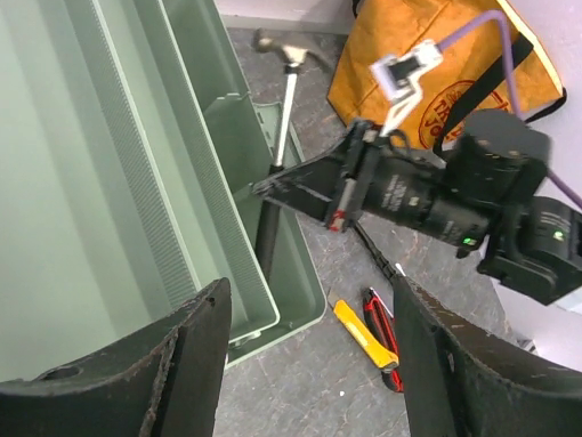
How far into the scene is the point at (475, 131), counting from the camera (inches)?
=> I'd say 12 inches.
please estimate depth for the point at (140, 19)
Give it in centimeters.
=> Maybe 40 centimeters.
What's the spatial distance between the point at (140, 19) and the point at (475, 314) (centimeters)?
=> About 73 centimeters, straight-line.
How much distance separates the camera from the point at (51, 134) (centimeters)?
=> I'd say 26 centimeters.
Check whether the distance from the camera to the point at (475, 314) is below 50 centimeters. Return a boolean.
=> false
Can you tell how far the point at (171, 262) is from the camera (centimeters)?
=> Roughly 25 centimeters.
